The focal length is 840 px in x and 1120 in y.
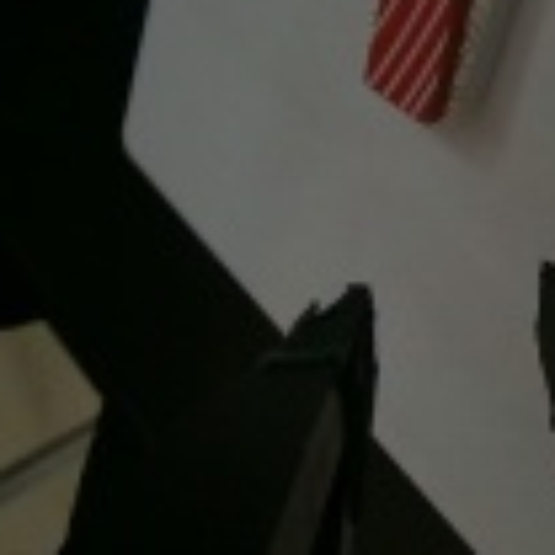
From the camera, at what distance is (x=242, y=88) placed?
1.150 ft

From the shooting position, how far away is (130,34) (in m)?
0.397

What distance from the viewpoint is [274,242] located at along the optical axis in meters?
0.352

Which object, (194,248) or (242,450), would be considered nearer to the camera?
(242,450)

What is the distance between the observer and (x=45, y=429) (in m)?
2.034

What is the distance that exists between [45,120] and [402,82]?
0.259 metres

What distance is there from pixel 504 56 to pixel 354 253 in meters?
0.087

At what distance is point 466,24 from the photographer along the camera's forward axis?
245mm

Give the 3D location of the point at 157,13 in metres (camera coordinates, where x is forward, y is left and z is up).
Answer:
(0.381, 0.053, 0.088)

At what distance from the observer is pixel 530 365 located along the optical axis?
27.5cm

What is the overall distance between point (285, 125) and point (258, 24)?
0.033 metres

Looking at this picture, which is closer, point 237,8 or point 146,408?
point 237,8

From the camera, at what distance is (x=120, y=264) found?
432 mm

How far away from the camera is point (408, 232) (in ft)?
0.994

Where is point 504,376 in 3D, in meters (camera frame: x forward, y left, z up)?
(0.284, -0.078, -0.026)

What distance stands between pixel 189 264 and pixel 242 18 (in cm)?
9.3

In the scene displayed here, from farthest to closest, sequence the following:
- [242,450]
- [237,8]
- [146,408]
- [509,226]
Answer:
[146,408] → [237,8] → [509,226] → [242,450]

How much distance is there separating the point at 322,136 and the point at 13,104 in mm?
222

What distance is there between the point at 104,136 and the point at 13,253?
0.107 m

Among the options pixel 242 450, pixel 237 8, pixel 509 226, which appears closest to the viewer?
pixel 242 450

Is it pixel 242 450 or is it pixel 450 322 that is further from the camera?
pixel 450 322

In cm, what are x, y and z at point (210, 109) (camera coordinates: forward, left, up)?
(36.6, 2.8, 5.4)

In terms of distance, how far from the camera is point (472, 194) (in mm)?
281
